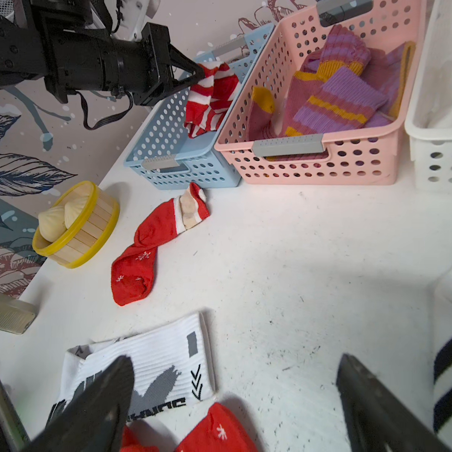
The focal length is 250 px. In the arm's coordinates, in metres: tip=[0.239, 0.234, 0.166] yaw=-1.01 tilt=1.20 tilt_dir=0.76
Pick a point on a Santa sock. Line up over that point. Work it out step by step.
Santa sock: at (177, 214)
Where the gripper would land: (322, 411)
Offset right in the picture: about -0.175 m
Offset up in the picture: about 0.252 m
Picture right, in the arm's axes = (cos(yaw), sin(yaw)) = (cos(-1.01), sin(-1.01)) = (0.532, -0.847)
Picture up, in the arm's axes = (-sin(yaw), cos(yaw)) = (0.847, 0.532)
Move = offset right * picture right + offset up * picture up = -0.175 * (0.532, -0.847) + 0.252 * (0.847, 0.532) = (0.120, 0.282) m
New position = tip + move = (0.239, 0.234) + (0.120, 0.282) = (0.359, 0.516) m
Length of the move = sqrt(0.120^2 + 0.282^2) = 0.306 m
Lined up before the move (within 0.02 m)? 0.306 >= 0.02, so no
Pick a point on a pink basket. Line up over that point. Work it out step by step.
Pink basket: at (358, 159)
Where the gripper would land: (322, 411)
Offset right in the picture: about 0.086 m
Offset up in the picture: about 0.190 m
Picture right, in the arm's axes = (cos(yaw), sin(yaw)) = (cos(-1.01), sin(-1.01)) = (0.532, -0.847)
Picture up, in the arm's axes = (-sin(yaw), cos(yaw)) = (0.847, 0.532)
Move = offset right * picture right + offset up * picture up = 0.086 * (0.532, -0.847) + 0.190 * (0.847, 0.532) = (0.207, 0.028) m
New position = tip + move = (0.239, 0.234) + (0.207, 0.028) = (0.446, 0.262) m
Length of the move = sqrt(0.207^2 + 0.028^2) = 0.209 m
Lined up before the move (within 0.02 m)? 0.209 >= 0.02, so no
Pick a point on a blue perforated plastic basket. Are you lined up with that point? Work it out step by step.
Blue perforated plastic basket: at (170, 159)
Where the gripper would land: (322, 411)
Offset right in the picture: about -0.137 m
Offset up in the picture: about 0.275 m
Picture right, in the arm's axes = (cos(yaw), sin(yaw)) = (cos(-1.01), sin(-1.01)) = (0.532, -0.847)
Picture up, in the arm's axes = (-sin(yaw), cos(yaw)) = (0.847, 0.532)
Move = offset right * picture right + offset up * picture up = -0.137 * (0.532, -0.847) + 0.275 * (0.847, 0.532) = (0.160, 0.262) m
New position = tip + move = (0.239, 0.234) + (0.160, 0.262) = (0.399, 0.496) m
Length of the move = sqrt(0.160^2 + 0.262^2) = 0.307 m
Lined up (within 0.02 m)? 0.307 >= 0.02, so no
